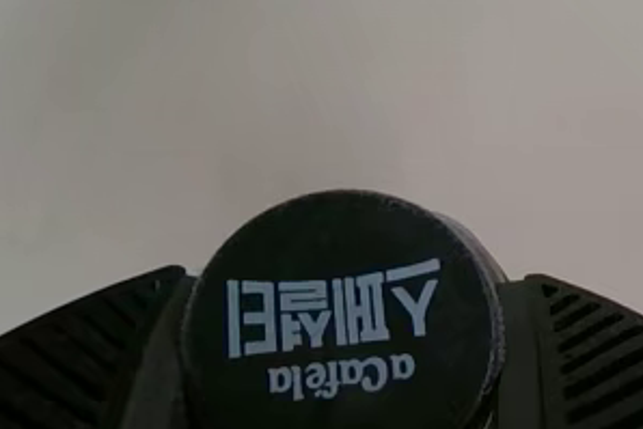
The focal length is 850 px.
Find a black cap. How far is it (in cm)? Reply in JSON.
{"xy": [341, 330], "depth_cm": 10.3}
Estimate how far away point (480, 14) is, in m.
0.357
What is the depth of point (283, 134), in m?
0.336
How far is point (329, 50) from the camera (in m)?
0.352
